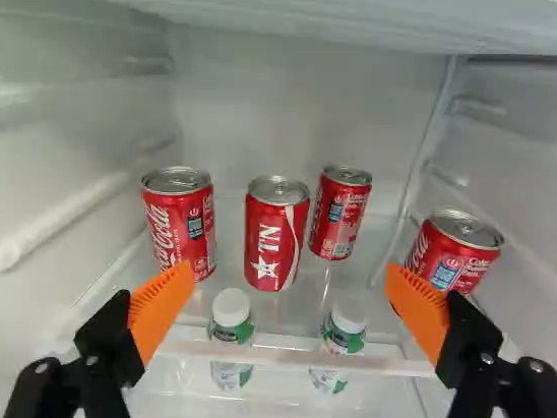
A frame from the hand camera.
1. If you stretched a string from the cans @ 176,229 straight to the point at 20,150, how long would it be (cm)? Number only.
10.9
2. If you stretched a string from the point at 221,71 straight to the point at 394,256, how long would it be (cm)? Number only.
40.5
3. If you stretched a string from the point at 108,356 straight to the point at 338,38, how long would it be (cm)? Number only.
31.8
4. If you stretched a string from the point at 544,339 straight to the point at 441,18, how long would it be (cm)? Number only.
24.9
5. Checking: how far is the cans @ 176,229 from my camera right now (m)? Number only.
0.209
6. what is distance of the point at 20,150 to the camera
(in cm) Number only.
16.3
